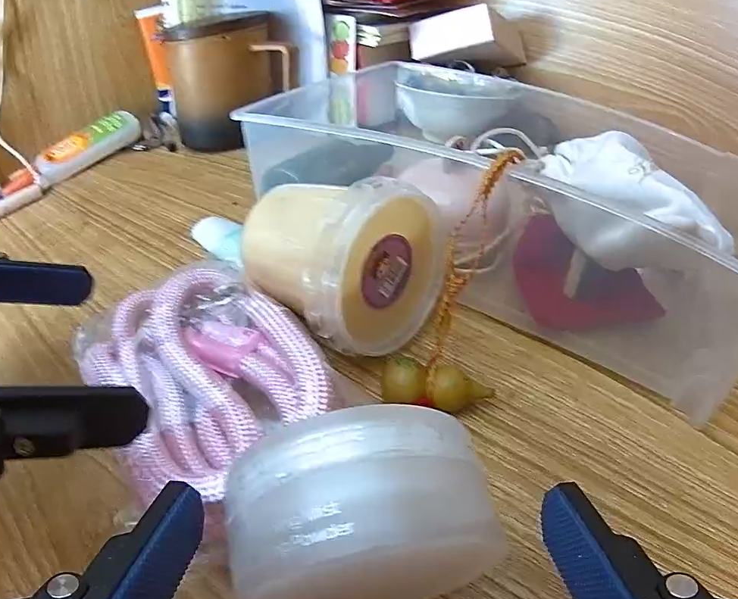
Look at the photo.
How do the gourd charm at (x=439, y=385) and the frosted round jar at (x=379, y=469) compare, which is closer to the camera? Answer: It's the frosted round jar.
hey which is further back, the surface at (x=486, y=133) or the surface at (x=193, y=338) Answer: The surface at (x=486, y=133) is deeper.
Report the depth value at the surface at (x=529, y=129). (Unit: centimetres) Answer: 29.6 centimetres.
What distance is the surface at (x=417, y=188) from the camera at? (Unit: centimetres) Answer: The camera is 18.9 centimetres from the surface at (x=417, y=188).
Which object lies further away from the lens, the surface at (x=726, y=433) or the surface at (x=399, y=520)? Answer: The surface at (x=726, y=433) is the farther one.
